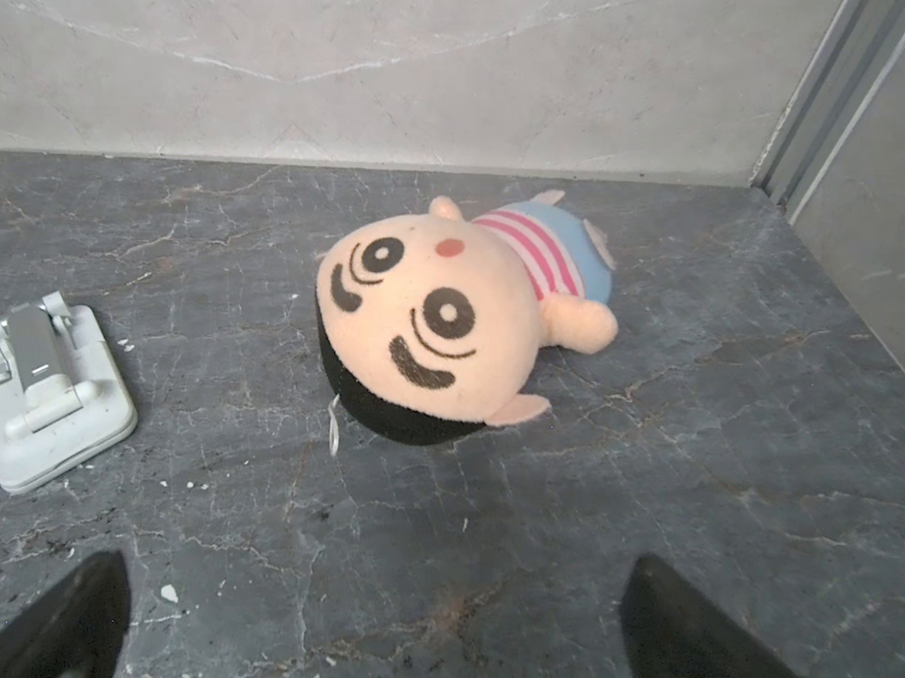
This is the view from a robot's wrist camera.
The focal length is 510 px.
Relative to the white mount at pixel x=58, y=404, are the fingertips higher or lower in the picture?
lower
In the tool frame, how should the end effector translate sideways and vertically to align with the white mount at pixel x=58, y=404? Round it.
16 centimeters left; 8 centimeters down
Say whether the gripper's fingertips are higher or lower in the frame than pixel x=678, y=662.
higher
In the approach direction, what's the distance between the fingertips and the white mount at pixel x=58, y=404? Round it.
15 centimeters
